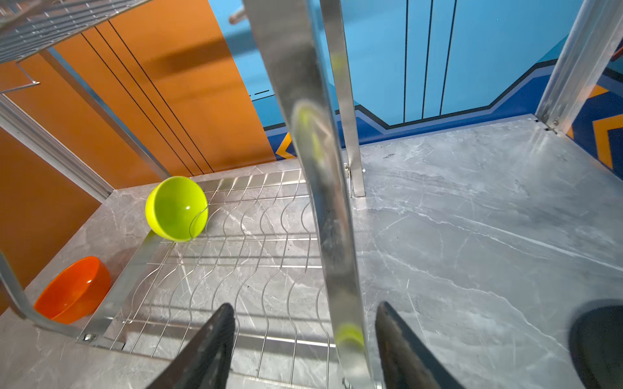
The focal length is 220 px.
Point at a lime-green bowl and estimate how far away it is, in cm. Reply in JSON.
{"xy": [176, 208], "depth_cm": 41.8}
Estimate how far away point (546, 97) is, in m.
0.420
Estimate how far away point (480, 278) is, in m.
0.271
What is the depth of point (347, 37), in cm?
39.9
